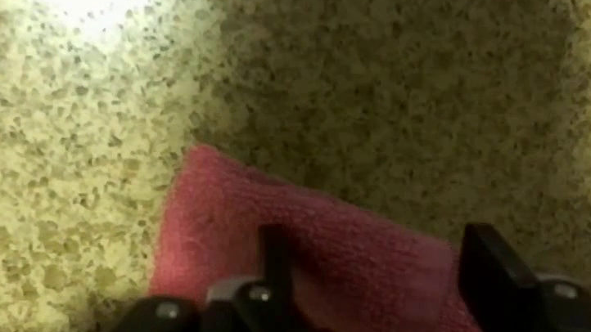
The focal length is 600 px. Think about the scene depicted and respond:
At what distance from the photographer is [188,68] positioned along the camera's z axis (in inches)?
7.93

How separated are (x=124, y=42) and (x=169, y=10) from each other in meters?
0.018

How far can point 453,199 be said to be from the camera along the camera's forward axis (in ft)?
0.741

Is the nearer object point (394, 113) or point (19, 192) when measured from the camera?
point (19, 192)

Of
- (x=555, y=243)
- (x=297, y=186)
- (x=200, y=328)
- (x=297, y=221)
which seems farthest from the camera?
(x=555, y=243)

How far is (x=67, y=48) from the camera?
0.192 m

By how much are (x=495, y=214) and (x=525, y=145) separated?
2.9cm

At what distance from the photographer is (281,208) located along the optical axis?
176 mm

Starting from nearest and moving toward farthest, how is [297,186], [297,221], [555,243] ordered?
1. [297,221]
2. [297,186]
3. [555,243]

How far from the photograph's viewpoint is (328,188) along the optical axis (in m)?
0.214

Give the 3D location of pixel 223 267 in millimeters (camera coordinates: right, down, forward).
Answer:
(-21, 31, 177)

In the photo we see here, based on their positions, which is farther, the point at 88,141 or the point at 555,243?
the point at 555,243

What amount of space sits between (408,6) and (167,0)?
8.5 cm

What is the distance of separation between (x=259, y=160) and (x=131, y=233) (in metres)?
0.050

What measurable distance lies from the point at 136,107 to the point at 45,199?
42 millimetres

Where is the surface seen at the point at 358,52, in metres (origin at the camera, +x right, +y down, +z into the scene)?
(0.022, -0.040, 0.215)

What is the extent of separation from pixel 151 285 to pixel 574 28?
18.2cm

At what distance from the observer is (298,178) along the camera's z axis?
0.211 metres

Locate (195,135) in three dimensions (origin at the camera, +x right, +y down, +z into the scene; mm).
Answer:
(-34, -10, 202)

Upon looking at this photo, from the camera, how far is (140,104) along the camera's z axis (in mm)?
198

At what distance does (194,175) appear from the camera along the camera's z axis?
0.183 metres

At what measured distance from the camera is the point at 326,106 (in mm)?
213

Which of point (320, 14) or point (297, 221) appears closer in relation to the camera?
point (297, 221)
